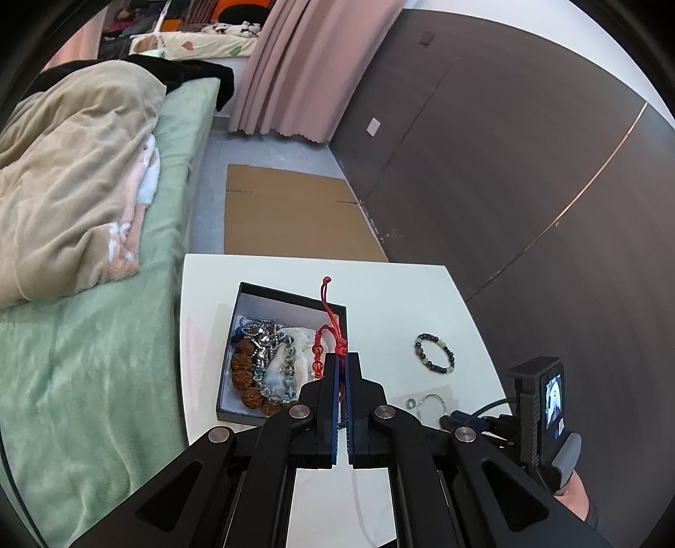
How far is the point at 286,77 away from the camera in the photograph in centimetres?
105.9

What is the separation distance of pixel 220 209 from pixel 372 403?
106.0 cm

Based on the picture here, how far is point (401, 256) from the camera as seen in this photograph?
107.9 cm

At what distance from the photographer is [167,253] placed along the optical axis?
27.5cm

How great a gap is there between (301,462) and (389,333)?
0.924ft

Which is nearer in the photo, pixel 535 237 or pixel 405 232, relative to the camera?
pixel 535 237

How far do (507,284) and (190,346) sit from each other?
0.787m

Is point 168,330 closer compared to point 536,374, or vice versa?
point 536,374

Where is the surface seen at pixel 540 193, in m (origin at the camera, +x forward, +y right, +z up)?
(0.534, 0.571, 0.284)

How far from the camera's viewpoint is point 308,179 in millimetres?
1295

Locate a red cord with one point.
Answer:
[333, 321]

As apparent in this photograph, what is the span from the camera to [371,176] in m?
1.236

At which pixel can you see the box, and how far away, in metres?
(290, 299), 0.241 metres

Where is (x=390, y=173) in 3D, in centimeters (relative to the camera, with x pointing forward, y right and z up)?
(111.0, 23.8, 56.0)

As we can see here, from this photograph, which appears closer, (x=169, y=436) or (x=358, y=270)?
(x=169, y=436)

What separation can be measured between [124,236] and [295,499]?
1.143 feet

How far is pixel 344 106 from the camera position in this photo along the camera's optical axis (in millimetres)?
1326

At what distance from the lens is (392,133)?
106.9 centimetres

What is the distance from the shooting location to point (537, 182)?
53.4 centimetres
